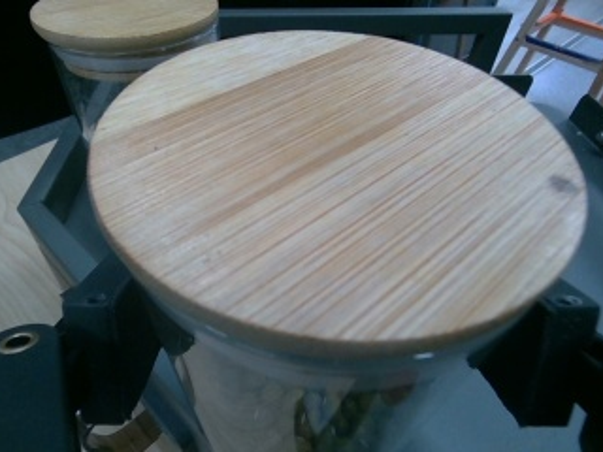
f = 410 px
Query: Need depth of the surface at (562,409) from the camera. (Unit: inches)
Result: 3 in or so.
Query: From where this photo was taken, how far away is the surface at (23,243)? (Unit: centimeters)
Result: About 37 cm from the camera.
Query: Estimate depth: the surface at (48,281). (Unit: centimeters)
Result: I'd estimate 34 cm.
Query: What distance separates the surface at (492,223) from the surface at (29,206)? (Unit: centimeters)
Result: approx 22 cm
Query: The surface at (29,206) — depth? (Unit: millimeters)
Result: The depth is 198 mm.
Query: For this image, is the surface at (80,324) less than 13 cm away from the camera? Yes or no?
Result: Yes
